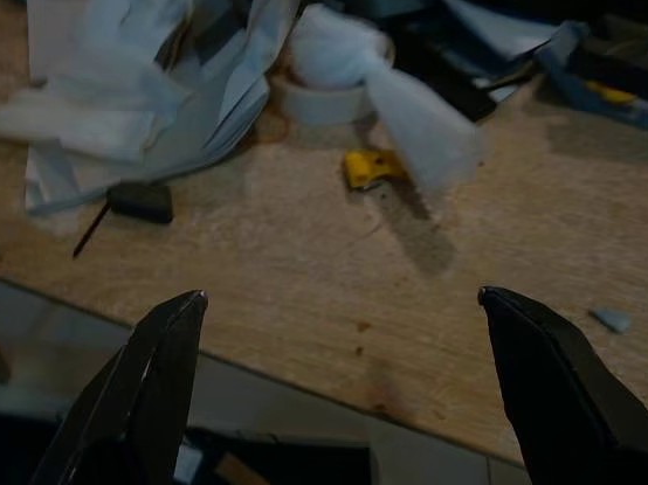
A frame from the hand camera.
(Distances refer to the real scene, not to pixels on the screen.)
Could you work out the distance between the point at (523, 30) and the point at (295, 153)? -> 15.0 cm
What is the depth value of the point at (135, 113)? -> 24.6 cm
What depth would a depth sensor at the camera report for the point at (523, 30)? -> 27.1 cm
